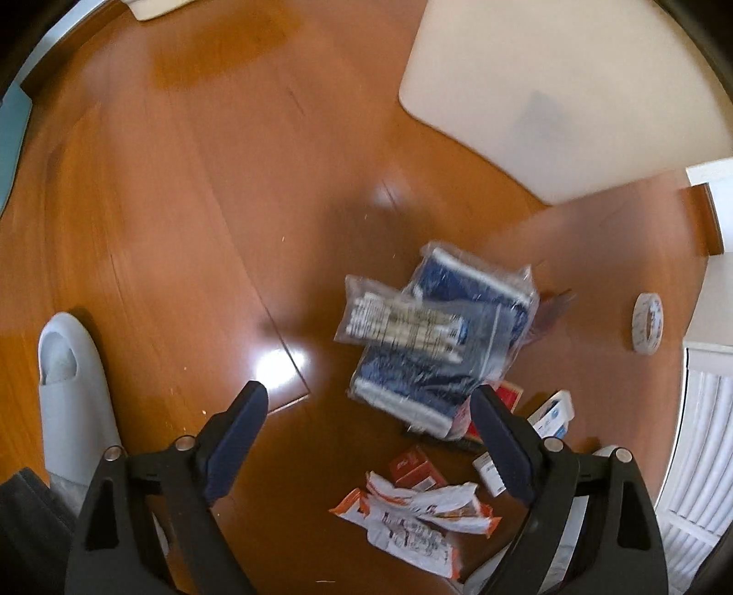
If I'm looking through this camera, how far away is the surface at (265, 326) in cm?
Looks like 21.1 centimetres.
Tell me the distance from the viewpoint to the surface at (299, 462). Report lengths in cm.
I'd say 21.6 centimetres.
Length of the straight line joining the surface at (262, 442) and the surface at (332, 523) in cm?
It comes to 11.5 centimetres.
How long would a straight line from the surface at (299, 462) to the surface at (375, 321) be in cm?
My estimate is 14.6 centimetres.
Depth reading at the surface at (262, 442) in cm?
Depth: 21.2 centimetres.
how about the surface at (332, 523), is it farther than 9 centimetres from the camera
Yes
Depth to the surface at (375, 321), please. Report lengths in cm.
Estimated at 18.2 centimetres.
